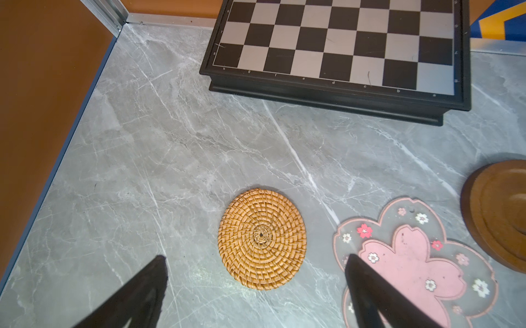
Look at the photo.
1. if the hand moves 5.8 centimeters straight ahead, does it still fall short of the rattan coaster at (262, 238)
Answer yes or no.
Yes.
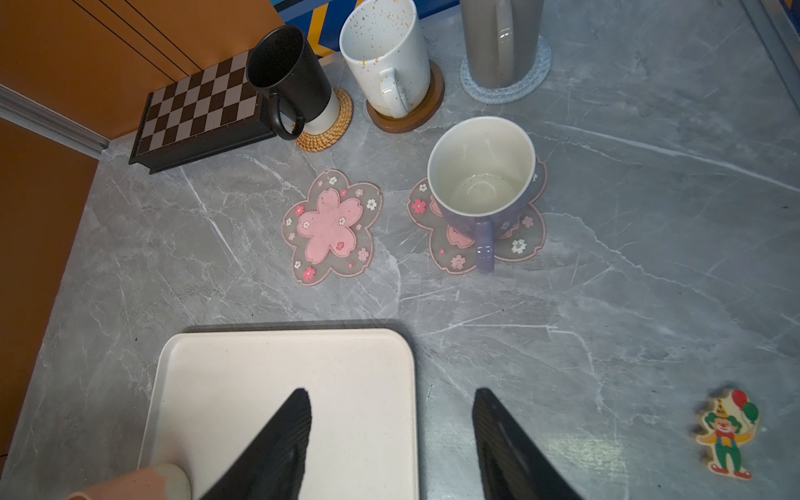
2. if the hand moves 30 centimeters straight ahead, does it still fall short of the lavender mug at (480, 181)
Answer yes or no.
No.
